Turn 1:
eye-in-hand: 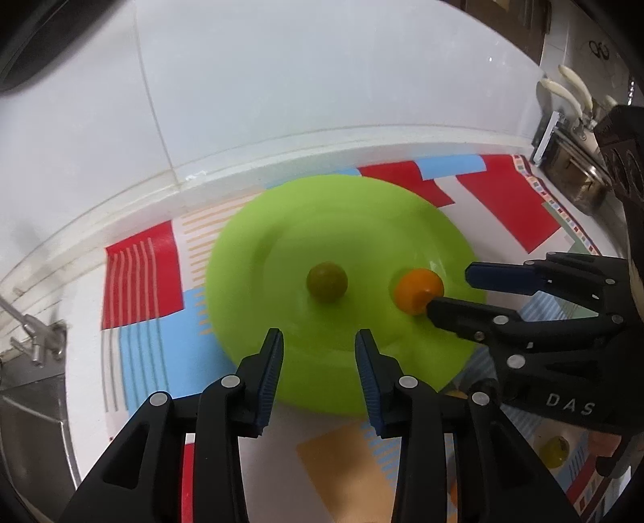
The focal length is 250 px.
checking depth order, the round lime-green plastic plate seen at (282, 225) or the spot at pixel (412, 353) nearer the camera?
the spot at pixel (412, 353)
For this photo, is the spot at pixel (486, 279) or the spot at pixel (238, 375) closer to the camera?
the spot at pixel (238, 375)
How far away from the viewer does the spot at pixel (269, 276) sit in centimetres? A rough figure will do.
around 18 cm
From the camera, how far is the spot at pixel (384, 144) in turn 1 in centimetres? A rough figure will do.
around 25 cm
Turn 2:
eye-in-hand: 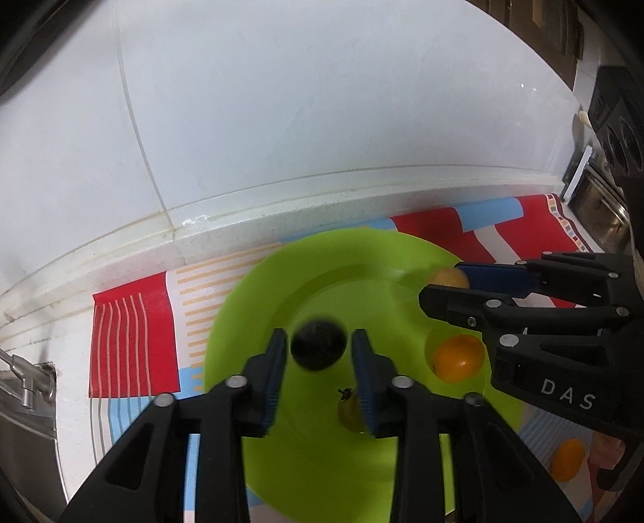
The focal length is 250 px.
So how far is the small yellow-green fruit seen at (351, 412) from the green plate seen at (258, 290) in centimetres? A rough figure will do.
around 10 cm
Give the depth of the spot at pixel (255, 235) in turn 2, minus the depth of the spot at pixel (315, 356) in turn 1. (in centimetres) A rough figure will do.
4 cm
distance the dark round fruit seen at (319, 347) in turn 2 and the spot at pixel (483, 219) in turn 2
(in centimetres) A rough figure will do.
around 26 cm
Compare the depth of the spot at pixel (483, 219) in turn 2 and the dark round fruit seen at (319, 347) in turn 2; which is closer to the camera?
the dark round fruit seen at (319, 347) in turn 2
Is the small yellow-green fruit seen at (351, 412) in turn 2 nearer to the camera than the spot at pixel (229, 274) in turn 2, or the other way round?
the small yellow-green fruit seen at (351, 412) in turn 2
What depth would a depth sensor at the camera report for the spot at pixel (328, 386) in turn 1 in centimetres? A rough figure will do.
around 13 cm
